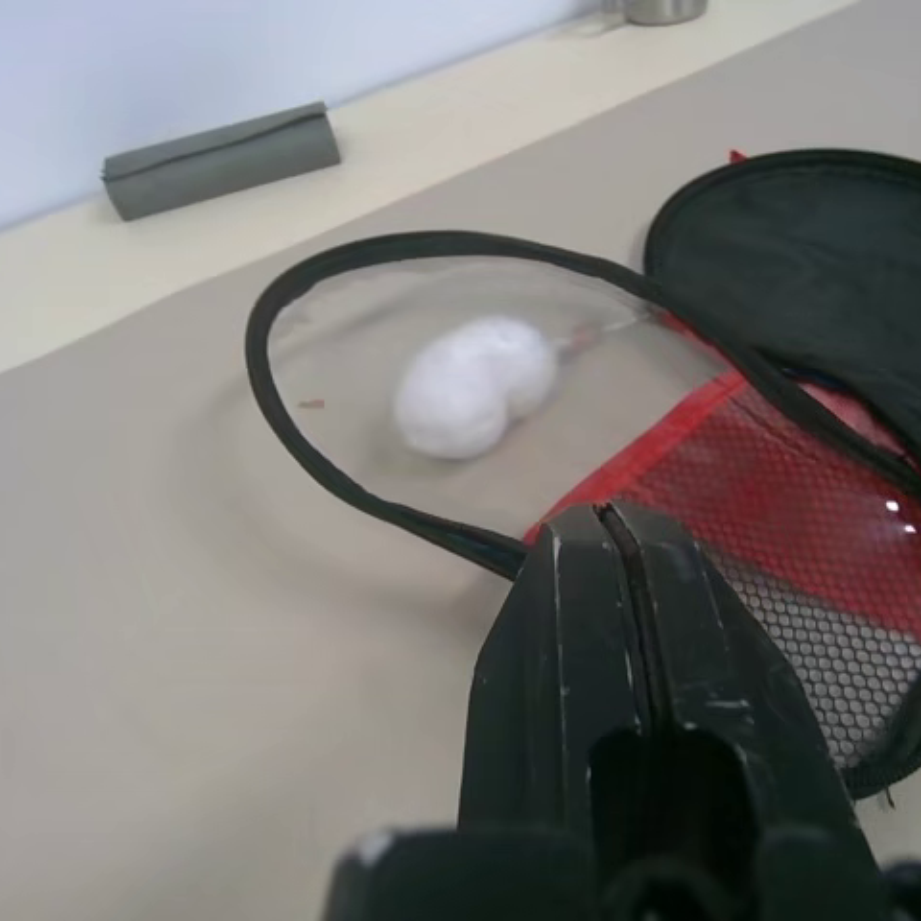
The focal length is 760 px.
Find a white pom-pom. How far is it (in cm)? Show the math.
Pixel: (486, 375)
Edges: (406, 442), (537, 330)
Size in pixels = √((537 - 406)² + (442 - 330)²) = 172 px
Physical size ≈ 6.1 cm
Depth = focal length × physical size / size in pixels = 760 × 6.1 / 172 = 27.0 cm
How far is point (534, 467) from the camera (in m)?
0.253
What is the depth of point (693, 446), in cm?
24.4
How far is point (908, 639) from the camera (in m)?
0.197
